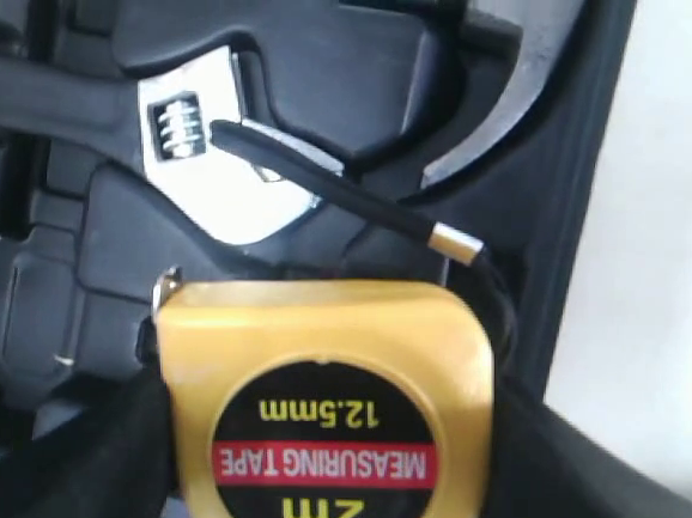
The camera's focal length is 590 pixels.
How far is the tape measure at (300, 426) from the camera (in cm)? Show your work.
Real size: about 5.6 cm
Edge pixels: (175, 423), (490, 431)
Size in the image = sqrt((490 - 175)^2 + (431 - 423)^2) = 315 px
Depth = focal length * real size / size in the image = 590 * 5.6 / 315 = 10.5 cm
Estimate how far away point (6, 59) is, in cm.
16.7
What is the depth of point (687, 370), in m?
0.157
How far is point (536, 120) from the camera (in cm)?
14.1
